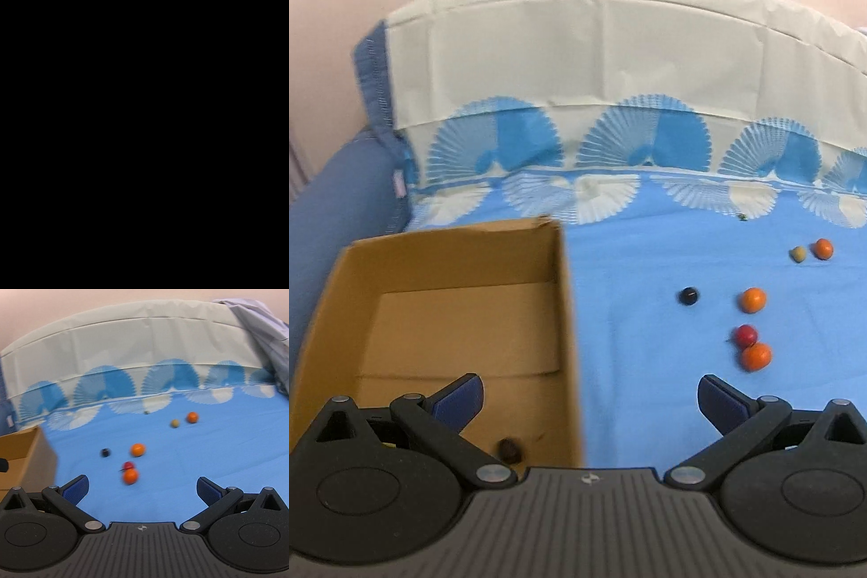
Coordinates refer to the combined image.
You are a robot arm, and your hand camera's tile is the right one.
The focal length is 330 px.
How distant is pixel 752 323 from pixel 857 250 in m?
0.357

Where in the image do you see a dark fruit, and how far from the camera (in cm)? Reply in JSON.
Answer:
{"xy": [510, 450], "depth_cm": 27.7}

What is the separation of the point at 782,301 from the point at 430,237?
0.489 meters

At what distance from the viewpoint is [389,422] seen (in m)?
0.081

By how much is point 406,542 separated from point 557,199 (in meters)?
0.577

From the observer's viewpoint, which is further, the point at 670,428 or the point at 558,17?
the point at 558,17

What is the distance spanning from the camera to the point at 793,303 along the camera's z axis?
0.421 meters

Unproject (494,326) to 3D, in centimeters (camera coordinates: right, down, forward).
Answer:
(-10.2, 4.5, 39.0)

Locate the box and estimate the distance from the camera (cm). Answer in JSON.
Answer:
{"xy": [571, 312], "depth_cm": 28.4}

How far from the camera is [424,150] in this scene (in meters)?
0.544

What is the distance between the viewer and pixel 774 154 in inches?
22.89

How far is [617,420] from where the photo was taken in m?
0.339

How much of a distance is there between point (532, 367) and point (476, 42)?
539mm

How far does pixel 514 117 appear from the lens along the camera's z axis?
0.533 meters

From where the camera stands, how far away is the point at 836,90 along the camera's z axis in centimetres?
46.3

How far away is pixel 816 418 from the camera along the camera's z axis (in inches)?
2.85

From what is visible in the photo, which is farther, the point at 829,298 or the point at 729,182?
the point at 729,182

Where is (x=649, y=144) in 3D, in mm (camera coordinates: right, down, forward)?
(132, -275, 579)

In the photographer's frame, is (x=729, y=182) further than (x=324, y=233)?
Yes
